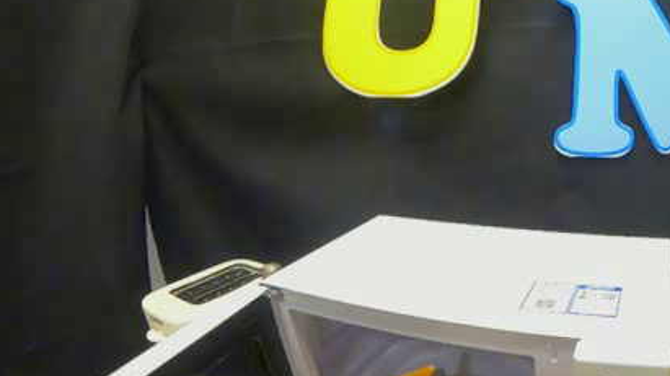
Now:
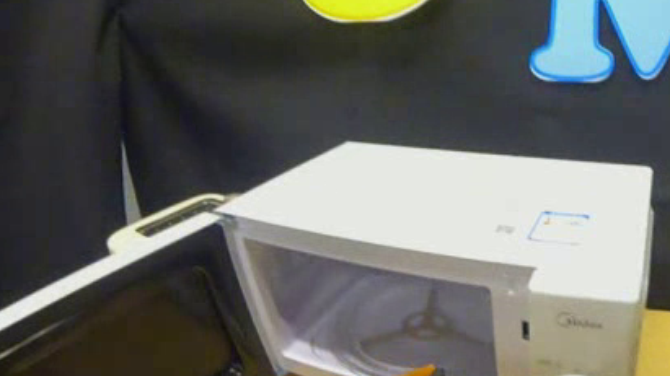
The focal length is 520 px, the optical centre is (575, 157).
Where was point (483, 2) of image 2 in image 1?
[508, 79]
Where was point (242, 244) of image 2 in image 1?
[288, 316]
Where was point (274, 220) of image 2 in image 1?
[320, 293]
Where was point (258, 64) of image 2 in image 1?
[286, 132]
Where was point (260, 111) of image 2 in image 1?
[286, 181]
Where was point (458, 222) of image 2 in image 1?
[500, 296]
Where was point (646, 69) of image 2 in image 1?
[664, 143]
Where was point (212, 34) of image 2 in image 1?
[239, 100]
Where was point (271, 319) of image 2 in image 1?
out of view
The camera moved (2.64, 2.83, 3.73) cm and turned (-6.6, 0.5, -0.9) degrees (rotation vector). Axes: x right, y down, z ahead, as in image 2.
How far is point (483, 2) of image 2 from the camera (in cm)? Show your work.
In image 1: (508, 79)
Lens distortion: too large to triangulate
Depth ≈ 66.5 cm
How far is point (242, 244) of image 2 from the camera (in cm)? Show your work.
In image 1: (288, 316)
Lens distortion: too large to triangulate
Depth ≈ 42.1 cm
